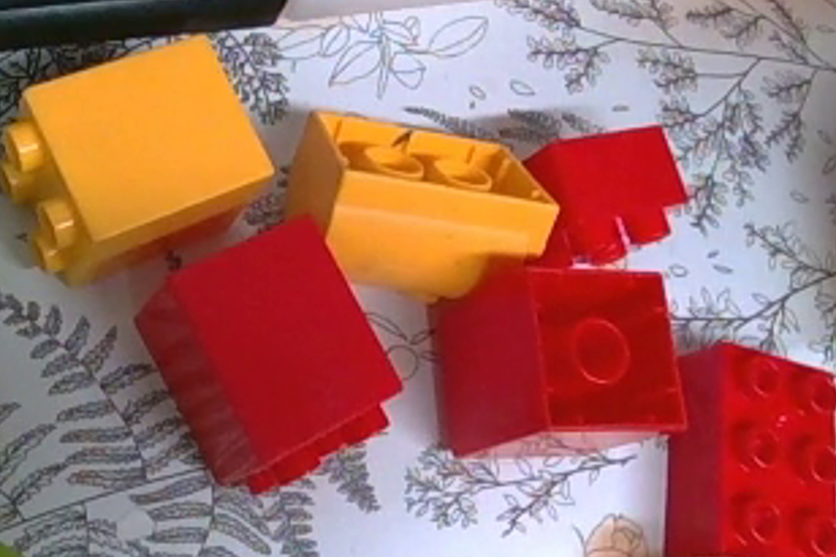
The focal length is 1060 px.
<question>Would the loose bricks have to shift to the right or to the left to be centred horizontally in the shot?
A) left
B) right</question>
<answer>B</answer>
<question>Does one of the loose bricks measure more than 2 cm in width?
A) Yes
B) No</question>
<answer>A</answer>
